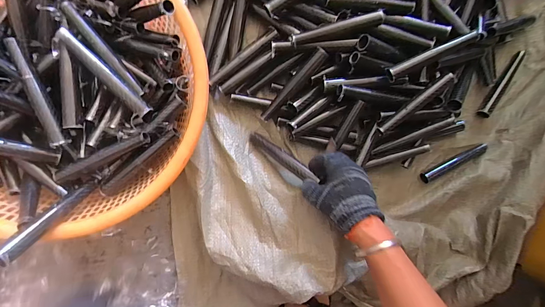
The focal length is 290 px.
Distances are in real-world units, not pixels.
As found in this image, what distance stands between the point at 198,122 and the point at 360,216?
249 millimetres

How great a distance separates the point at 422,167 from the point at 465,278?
218 mm

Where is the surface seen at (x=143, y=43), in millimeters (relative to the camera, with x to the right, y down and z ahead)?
(-191, -163, 438)

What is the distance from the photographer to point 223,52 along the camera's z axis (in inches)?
20.07

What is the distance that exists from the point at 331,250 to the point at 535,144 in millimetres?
427

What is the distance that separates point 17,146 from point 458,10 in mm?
734

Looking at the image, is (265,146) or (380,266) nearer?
(380,266)

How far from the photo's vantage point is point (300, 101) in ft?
1.643

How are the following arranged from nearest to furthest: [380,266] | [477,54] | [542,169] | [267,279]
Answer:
[380,266] < [267,279] < [542,169] < [477,54]

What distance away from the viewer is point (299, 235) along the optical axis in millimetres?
460

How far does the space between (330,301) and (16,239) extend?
484mm

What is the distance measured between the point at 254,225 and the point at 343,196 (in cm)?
15.6

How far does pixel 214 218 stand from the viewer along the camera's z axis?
18.72 inches

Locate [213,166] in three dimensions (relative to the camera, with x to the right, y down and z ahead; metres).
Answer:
(-0.099, 0.023, 0.497)

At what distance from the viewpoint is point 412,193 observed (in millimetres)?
577

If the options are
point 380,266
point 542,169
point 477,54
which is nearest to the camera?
point 380,266

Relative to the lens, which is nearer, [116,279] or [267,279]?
[267,279]

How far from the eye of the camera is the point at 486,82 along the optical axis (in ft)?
1.838

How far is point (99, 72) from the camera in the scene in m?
0.399

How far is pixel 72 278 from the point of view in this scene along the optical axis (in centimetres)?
49.3

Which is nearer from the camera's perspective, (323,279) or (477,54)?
(323,279)

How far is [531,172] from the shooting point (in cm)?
50.9

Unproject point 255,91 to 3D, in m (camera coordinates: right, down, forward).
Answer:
(-0.029, -0.110, 0.525)
